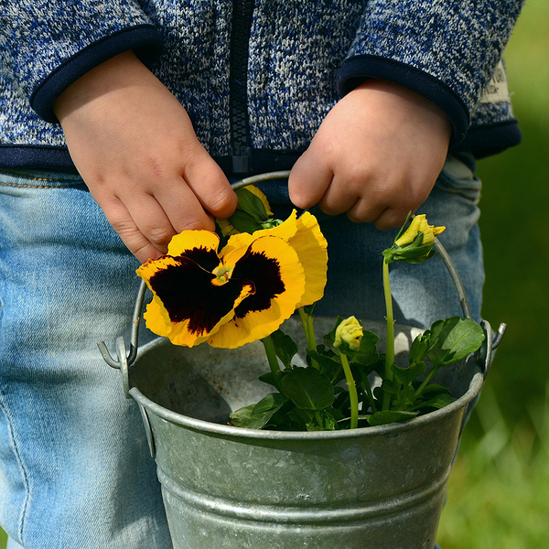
what's the real distance the yellow pansy flower at <234, 284> to the bucket rim at <307, 435>
In metres, please.
Answer: Measured point to point, the yellow pansy flower at <234, 284> and the bucket rim at <307, 435> are 0.063 meters apart.
So is the bucket rim further from the camera than 0.8 meters, would you say? Return a boolean.
Answer: false
At what distance from the camera does the yellow pansy flower at <234, 284> appear (metres)?
Answer: In camera coordinates, the yellow pansy flower at <234, 284> has a depth of 0.389 meters.
